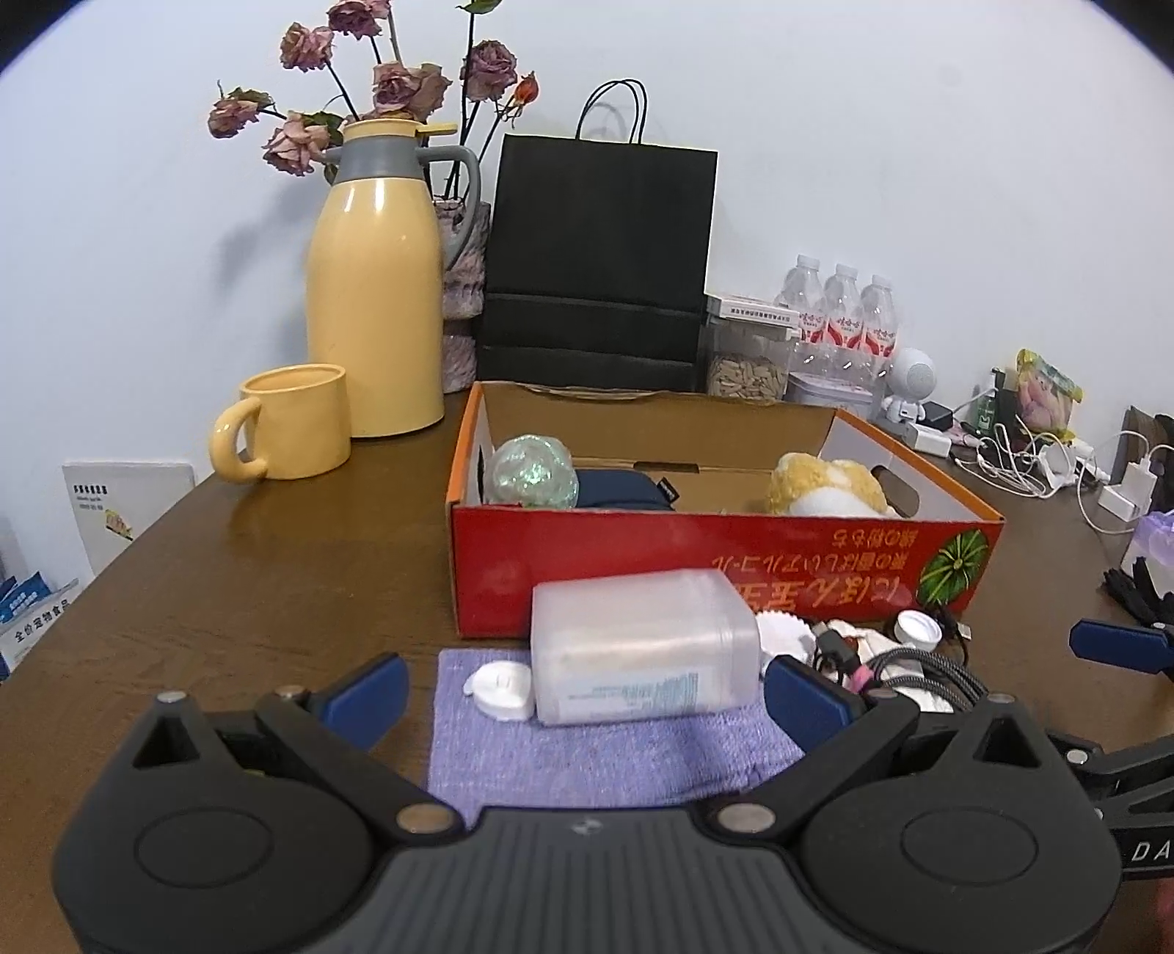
Putting the white cap at <499, 687> into the spot the yellow plush toy currently occupies means moving it which way in the image, left or right?
[a] right
[b] left
[a] right

Would shifting the white cap at <499, 687> a little to the right in the picture bring it closer to the yellow plush toy there?
[a] no
[b] yes
[b] yes

